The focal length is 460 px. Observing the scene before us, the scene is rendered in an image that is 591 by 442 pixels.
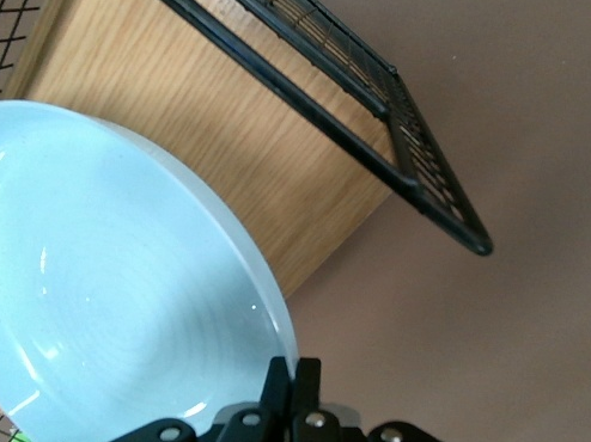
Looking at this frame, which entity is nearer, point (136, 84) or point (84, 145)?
point (84, 145)

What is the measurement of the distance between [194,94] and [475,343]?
0.369 m

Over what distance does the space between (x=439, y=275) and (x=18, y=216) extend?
0.324m

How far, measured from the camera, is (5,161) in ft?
0.591

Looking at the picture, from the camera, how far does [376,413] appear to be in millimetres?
497

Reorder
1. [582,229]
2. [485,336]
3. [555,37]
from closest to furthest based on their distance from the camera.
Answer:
[555,37]
[582,229]
[485,336]

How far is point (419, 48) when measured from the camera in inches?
12.61

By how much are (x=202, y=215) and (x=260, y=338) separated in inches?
1.95

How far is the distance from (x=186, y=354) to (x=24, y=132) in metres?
0.104

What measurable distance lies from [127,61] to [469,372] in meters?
0.421

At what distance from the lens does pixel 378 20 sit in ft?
1.034

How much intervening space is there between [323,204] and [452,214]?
100 millimetres

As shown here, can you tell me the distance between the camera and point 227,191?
8.34 inches

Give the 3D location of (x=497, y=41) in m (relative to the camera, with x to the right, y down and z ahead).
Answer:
(0.141, -0.126, 0.312)

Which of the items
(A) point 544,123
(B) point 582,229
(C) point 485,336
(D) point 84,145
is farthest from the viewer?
(C) point 485,336

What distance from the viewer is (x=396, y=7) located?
0.310m

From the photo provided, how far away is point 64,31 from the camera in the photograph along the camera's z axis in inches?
7.32

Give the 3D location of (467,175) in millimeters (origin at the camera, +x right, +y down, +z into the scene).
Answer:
(137, -37, 360)

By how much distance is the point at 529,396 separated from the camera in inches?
18.27

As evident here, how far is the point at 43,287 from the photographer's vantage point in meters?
0.210

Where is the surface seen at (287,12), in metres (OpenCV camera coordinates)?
(-0.003, -0.082, 0.182)

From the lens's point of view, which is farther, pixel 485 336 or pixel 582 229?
pixel 485 336

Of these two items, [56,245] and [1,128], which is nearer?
[1,128]
